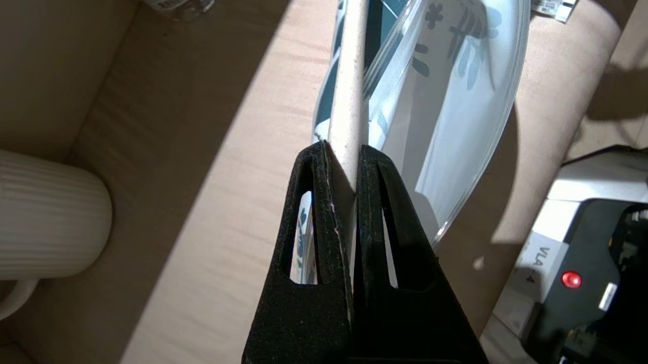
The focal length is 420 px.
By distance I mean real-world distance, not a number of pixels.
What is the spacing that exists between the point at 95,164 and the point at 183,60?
11.7 cm

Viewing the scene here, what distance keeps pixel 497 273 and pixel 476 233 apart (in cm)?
2.4

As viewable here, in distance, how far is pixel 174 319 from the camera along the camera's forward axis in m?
0.296

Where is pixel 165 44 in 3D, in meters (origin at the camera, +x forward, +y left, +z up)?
(0.348, 0.134, 0.116)

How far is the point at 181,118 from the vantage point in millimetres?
328

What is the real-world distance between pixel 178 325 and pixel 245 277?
0.201ft

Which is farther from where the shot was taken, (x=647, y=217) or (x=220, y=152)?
(x=647, y=217)

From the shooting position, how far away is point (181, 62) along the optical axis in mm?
338

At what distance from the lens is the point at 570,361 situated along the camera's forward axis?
25.96 inches

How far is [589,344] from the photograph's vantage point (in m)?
0.653

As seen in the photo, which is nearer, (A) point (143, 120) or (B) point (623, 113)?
(A) point (143, 120)

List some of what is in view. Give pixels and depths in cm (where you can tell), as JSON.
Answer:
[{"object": "white ribbed mug", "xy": [8, 224], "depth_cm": 25.3}, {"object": "printed bag", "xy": [454, 62]}, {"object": "all-white toothbrush", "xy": [352, 50]}]

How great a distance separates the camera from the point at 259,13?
1.050ft

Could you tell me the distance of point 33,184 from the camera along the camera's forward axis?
27.3 centimetres

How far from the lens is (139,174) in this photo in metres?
0.331

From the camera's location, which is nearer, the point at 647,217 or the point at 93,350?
the point at 93,350

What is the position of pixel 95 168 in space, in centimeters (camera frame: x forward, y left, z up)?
(34.9, 19.5, 1.2)
